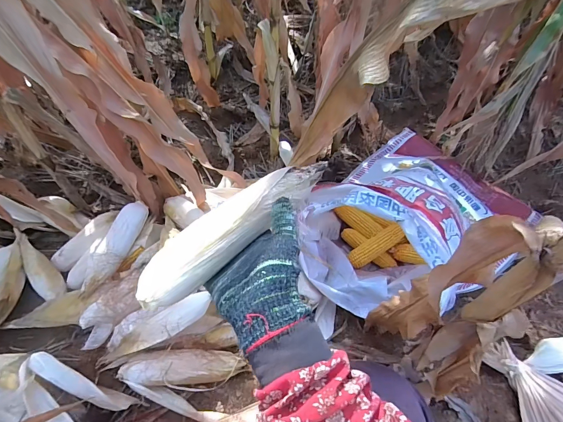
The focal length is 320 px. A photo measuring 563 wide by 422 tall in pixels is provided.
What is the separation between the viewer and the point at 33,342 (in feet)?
2.51

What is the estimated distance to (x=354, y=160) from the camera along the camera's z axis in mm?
1216

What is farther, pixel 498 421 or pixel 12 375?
pixel 498 421

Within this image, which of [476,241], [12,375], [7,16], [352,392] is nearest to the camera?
[352,392]

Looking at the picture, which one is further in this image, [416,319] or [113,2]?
[113,2]

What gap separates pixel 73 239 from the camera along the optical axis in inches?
33.83

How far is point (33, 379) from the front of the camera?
618mm

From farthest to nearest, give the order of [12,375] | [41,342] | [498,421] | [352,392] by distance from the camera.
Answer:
[41,342] → [498,421] → [12,375] → [352,392]

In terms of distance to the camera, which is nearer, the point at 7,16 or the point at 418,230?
the point at 7,16

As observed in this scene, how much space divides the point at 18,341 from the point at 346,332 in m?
0.78

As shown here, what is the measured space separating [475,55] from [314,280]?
0.85 meters

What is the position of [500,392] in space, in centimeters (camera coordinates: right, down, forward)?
(48.7, 40.5, 71.5)

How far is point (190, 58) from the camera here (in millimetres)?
1178

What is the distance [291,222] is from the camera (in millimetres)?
334

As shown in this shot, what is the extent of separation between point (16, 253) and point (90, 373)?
37.5 cm

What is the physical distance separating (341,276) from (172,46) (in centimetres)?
131.2

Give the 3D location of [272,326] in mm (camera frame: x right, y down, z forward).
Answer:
(-7, 99, 278)

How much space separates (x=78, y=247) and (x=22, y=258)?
0.13 meters

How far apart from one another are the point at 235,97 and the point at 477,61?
949 millimetres

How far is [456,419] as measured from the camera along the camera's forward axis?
676 mm

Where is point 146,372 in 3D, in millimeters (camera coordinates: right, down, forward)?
(-277, 333, 671)

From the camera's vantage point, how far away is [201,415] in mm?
640

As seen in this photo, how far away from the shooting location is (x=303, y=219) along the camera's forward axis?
2.572 ft
